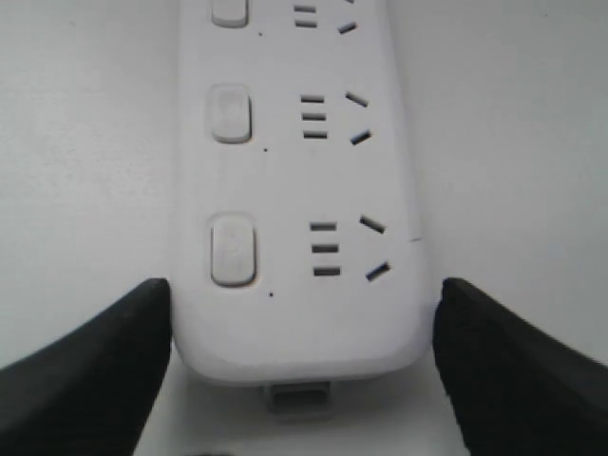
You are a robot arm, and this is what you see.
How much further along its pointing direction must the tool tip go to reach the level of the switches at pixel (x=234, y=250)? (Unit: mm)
11 mm
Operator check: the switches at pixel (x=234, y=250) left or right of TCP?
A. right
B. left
B
